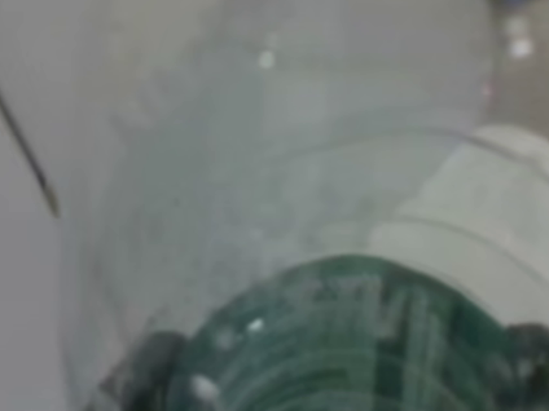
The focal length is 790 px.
Input: The spot at pixel column 12, row 325 — depth?
Output: 14.2 inches.
Input: How far back from the lens is the spot at pixel column 3, row 322?
Output: 14.1 inches.
Input: How far away does the spot at pixel column 12, row 225 sit from the point where this was shot?
Output: 13.4 inches.
